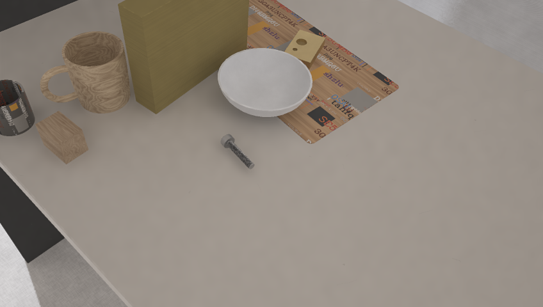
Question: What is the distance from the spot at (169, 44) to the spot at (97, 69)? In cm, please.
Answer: 10.3

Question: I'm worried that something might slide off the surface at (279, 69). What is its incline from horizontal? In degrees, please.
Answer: 48

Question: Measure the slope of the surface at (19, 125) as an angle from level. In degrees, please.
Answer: 88

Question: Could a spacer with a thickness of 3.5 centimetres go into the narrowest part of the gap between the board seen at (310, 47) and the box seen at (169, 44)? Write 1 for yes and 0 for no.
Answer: 1

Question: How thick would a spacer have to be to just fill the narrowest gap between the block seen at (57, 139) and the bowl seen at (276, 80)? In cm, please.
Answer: 20.2

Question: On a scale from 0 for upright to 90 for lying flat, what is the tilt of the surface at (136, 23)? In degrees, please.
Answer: 0

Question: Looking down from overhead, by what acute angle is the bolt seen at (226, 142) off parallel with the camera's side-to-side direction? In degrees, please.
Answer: 51

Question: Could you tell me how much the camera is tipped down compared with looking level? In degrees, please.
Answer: 50

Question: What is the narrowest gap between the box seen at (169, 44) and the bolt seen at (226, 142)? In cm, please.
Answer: 11.3

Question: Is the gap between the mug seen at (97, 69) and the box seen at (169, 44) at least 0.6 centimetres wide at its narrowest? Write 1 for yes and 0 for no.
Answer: 1

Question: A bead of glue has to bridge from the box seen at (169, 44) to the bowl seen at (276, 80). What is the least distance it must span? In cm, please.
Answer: 2.7

